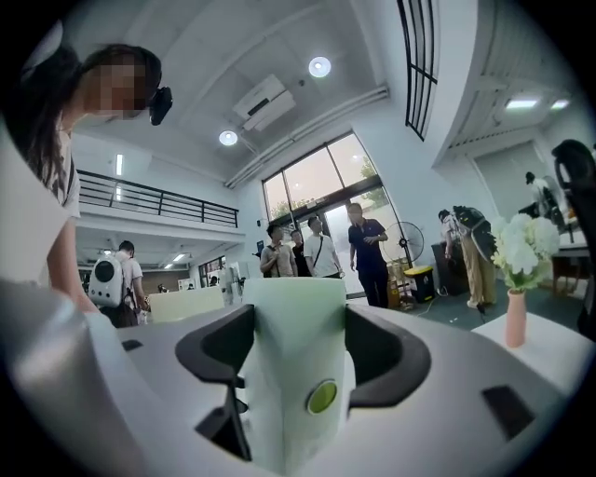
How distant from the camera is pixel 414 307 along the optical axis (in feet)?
5.224

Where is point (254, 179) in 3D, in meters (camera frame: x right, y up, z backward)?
(-1.554, 2.003, -4.698)

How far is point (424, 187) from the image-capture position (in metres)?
2.206

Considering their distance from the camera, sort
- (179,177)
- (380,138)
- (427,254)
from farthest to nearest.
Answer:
(179,177) → (380,138) → (427,254)

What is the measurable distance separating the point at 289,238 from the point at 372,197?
2.449 meters

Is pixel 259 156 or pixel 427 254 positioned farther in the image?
pixel 259 156

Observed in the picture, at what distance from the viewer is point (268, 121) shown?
3207mm

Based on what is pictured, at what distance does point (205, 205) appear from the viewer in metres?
3.862

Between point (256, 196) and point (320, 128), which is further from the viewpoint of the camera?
point (256, 196)

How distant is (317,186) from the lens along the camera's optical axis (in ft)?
12.351

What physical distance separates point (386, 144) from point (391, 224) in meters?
1.911

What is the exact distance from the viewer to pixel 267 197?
4.668m

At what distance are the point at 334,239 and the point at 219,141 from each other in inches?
196.87

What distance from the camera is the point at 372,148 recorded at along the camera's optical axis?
2819 mm

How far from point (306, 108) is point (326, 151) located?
1.455 meters

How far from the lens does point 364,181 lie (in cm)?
305.3

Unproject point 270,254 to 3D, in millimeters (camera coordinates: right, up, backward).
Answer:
(-428, -305, -2133)

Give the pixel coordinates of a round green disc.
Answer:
(323,396)
